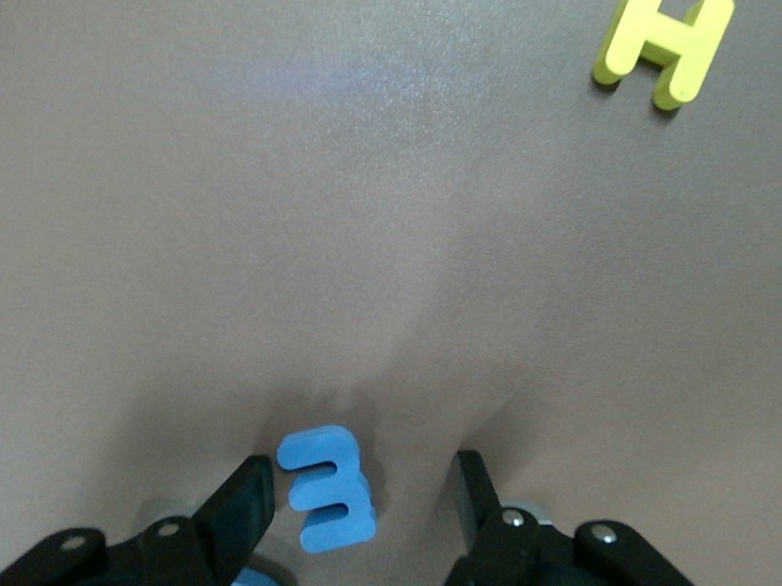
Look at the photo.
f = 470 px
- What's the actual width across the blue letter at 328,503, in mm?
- Probably around 24 mm.
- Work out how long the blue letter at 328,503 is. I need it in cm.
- Maybe 3.8 cm.
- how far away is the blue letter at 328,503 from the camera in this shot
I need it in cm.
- The blue letter at 328,503 sits about 14.4 cm away.
